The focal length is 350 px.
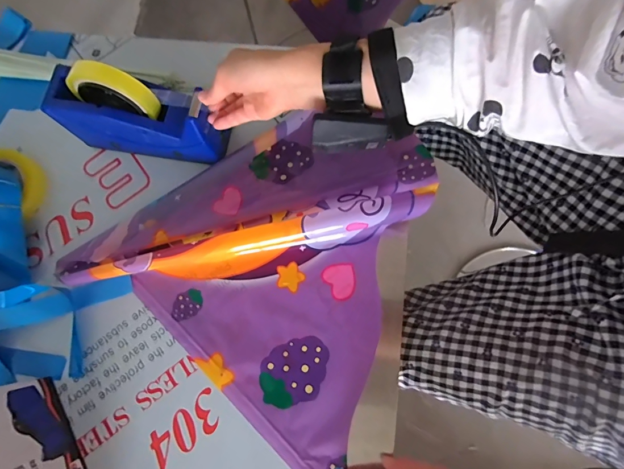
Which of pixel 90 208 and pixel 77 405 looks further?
pixel 90 208

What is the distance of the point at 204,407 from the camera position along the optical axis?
0.419 metres

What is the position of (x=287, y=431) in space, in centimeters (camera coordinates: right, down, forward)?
(-2.9, 23.1, 40.8)

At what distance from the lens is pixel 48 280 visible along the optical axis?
18.08 inches

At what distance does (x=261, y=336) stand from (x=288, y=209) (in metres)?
0.166

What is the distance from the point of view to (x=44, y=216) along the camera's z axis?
492 millimetres

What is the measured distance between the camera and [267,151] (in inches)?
18.76

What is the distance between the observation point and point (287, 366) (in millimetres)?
425

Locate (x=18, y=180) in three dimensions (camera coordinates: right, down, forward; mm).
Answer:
(-407, -75, 483)

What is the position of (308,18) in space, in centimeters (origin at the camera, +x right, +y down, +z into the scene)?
(-0.7, -39.6, 63.9)

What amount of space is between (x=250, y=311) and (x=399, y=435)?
0.601 m

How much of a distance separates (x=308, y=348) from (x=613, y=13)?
0.394m

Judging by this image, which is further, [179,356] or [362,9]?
[362,9]

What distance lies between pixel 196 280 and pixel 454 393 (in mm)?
349

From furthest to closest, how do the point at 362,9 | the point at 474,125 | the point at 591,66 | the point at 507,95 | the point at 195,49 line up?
1. the point at 362,9
2. the point at 195,49
3. the point at 474,125
4. the point at 507,95
5. the point at 591,66

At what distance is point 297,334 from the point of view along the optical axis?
0.433 m

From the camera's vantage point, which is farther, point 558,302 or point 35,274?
point 35,274

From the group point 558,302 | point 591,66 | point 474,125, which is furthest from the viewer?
point 558,302

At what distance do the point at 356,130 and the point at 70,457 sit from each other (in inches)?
18.79

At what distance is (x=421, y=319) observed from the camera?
455 millimetres

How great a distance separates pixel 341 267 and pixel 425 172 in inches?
6.67

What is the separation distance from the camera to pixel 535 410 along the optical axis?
1.230 feet

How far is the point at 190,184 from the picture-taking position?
18.24 inches
